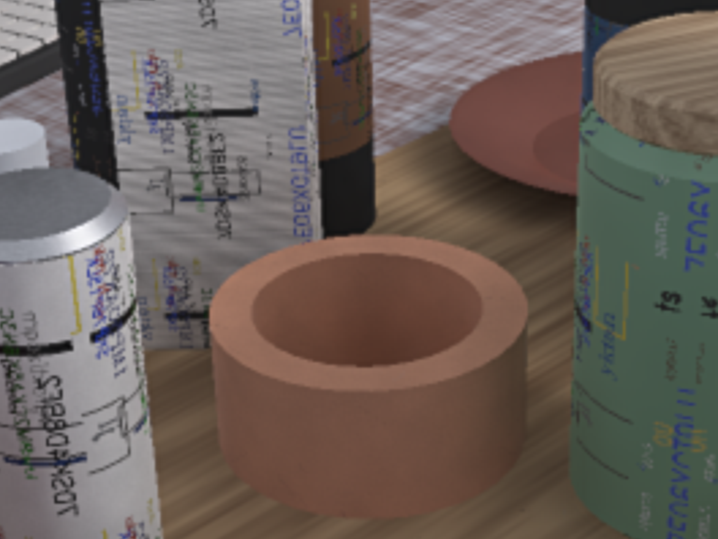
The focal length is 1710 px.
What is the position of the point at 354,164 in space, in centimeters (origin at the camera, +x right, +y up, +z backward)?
(-0.2, 4.3, -70.9)

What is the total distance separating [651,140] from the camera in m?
0.48

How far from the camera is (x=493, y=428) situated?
55.7cm

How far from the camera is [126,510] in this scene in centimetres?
48.4

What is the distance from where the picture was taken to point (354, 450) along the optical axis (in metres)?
0.54

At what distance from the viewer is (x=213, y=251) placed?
627 millimetres

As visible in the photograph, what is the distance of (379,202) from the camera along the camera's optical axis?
0.75 metres

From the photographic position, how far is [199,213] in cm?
61.9

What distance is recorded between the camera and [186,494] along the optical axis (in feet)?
1.85

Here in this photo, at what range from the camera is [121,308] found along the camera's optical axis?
0.46 m
